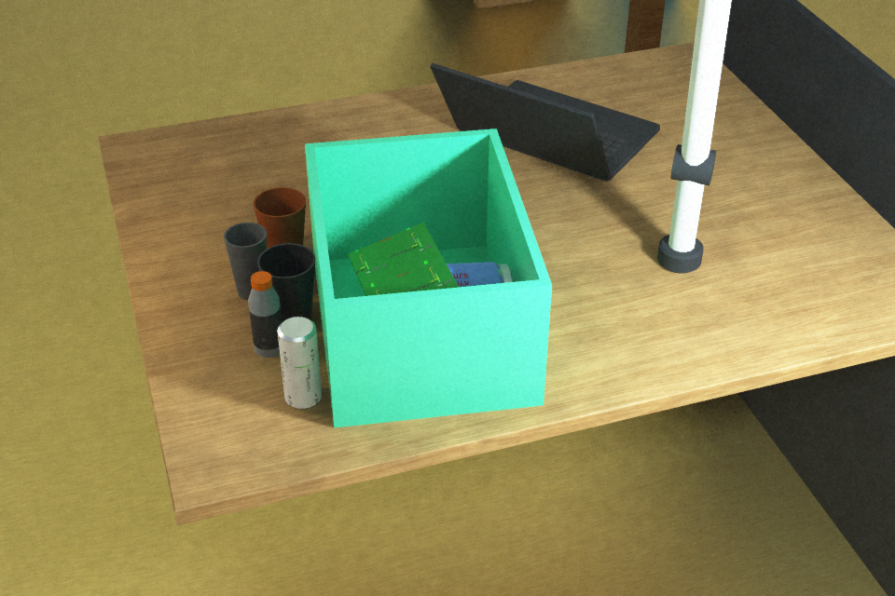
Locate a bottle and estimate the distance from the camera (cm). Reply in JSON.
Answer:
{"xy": [264, 315], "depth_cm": 179.5}

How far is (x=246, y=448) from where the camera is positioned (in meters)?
1.701

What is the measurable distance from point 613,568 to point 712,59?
1.092m

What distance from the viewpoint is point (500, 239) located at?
1.919m

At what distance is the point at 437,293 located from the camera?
1615 mm

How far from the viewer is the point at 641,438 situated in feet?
8.791

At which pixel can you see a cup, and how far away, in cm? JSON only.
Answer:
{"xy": [282, 215], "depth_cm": 203.9}

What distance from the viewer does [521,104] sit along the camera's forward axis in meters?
2.126

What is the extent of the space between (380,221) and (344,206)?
6.7cm

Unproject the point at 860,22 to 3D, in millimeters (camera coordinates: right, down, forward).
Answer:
(1410, -942, 4224)

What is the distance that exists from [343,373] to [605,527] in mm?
999

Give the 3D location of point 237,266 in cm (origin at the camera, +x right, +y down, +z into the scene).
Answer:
(-32.4, -4.8, 190.6)

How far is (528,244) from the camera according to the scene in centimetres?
170.0

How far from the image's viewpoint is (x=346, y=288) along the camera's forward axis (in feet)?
6.471

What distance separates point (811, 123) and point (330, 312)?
44.41 inches

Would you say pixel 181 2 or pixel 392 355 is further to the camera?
pixel 181 2

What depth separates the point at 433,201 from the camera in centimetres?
198.9

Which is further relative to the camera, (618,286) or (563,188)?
(563,188)

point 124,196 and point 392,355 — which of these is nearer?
point 392,355
